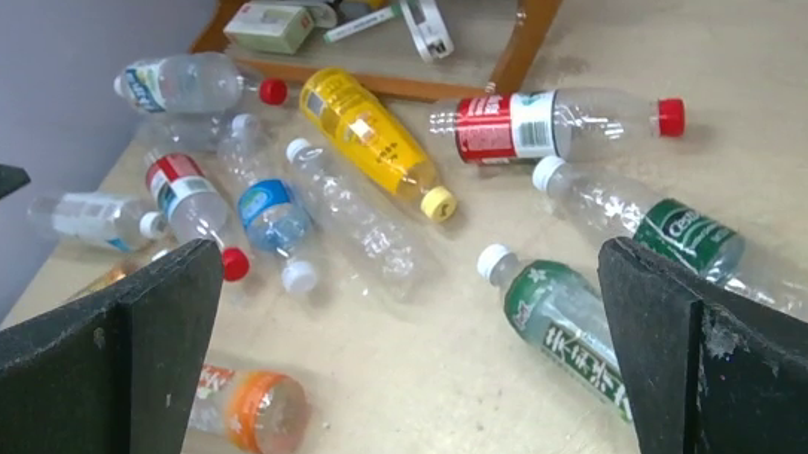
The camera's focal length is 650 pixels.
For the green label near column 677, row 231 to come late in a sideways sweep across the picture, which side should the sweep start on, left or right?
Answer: left
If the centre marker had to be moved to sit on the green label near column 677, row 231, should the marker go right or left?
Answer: right
